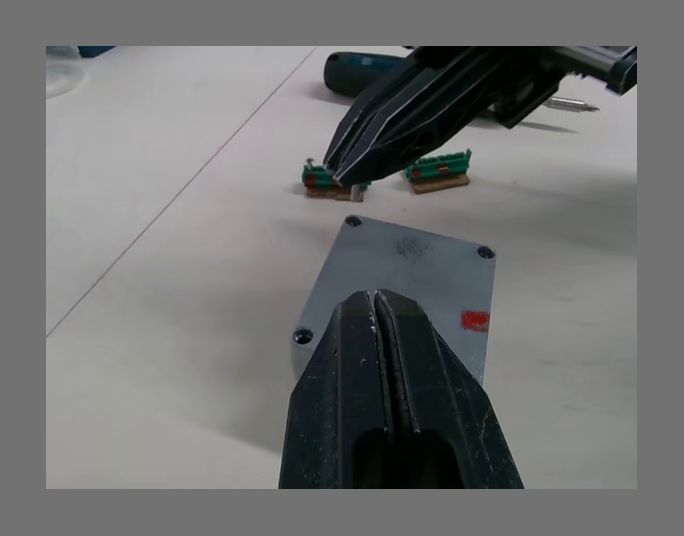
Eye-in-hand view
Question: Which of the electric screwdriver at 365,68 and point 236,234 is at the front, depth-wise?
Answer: The nearer one is point 236,234.

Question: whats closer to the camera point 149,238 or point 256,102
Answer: Pretty sure it's point 149,238.

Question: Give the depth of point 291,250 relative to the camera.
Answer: Estimated at 0.260 m.

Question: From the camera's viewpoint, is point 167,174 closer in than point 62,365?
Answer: No.

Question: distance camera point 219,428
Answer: 0.185 m.

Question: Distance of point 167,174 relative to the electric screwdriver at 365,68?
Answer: Approximately 0.192 m.

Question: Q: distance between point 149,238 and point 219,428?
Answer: Straight line: 0.141 m.

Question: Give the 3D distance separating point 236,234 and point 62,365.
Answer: 0.121 m

